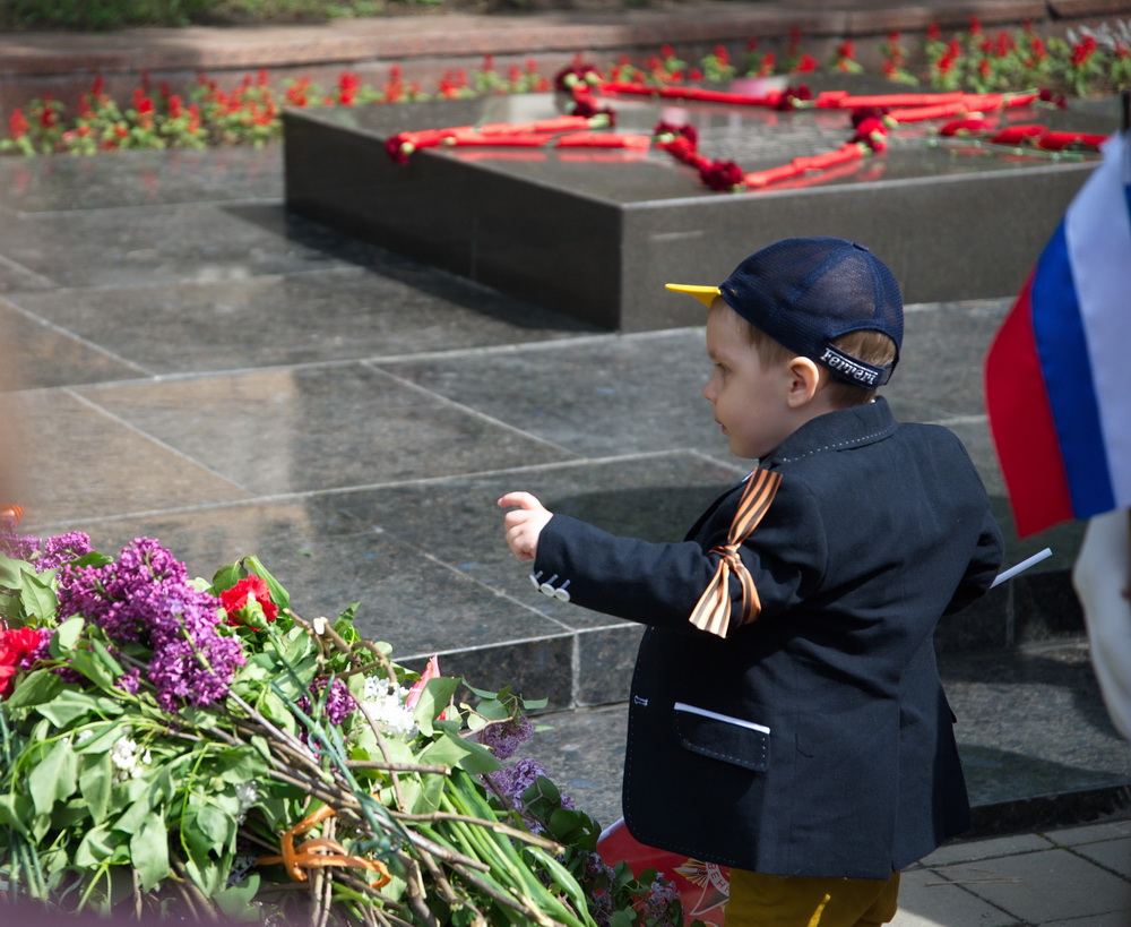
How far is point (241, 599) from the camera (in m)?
4.336
